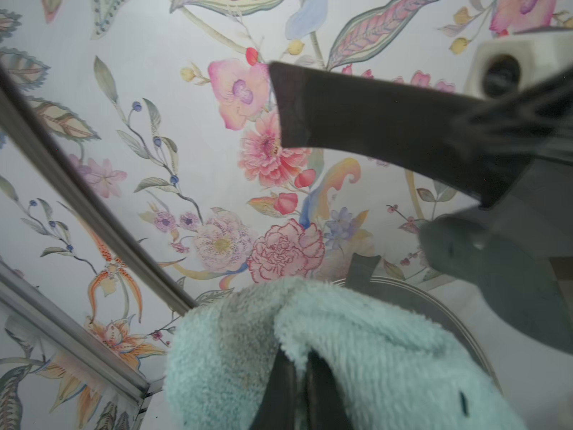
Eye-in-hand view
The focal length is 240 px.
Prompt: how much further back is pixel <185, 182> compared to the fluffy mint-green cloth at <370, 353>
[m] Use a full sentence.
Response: Relative to the camera, pixel <185, 182> is deeper than the fluffy mint-green cloth at <370, 353> by 0.323 m.

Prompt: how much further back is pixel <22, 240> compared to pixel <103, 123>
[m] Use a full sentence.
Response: Relative to the camera, pixel <22, 240> is deeper than pixel <103, 123> by 0.072 m.

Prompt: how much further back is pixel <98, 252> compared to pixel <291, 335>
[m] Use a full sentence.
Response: Relative to the camera, pixel <98, 252> is deeper than pixel <291, 335> by 0.362 m.

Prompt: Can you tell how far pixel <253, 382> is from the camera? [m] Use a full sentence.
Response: Pixel <253, 382> appears at a camera distance of 0.087 m.

